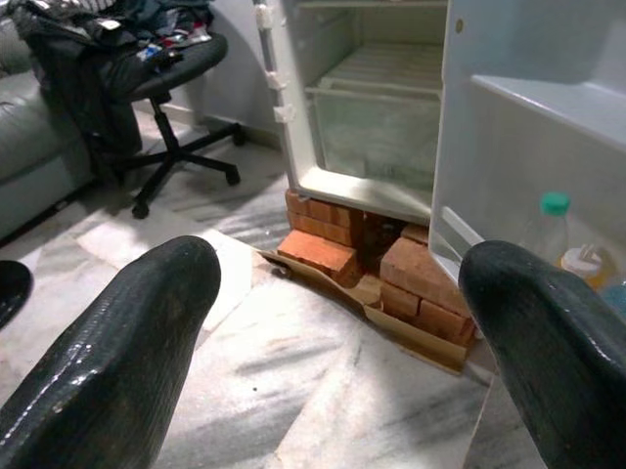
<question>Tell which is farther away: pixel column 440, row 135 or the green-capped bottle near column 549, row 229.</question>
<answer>pixel column 440, row 135</answer>
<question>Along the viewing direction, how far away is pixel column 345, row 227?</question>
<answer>99.4 cm</answer>
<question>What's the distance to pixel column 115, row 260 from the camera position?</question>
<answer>121.5 cm</answer>
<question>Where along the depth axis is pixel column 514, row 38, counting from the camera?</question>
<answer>44.4 cm</answer>
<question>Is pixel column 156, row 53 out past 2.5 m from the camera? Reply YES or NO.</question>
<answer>NO</answer>
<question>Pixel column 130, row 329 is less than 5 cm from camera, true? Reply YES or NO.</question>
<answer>NO</answer>
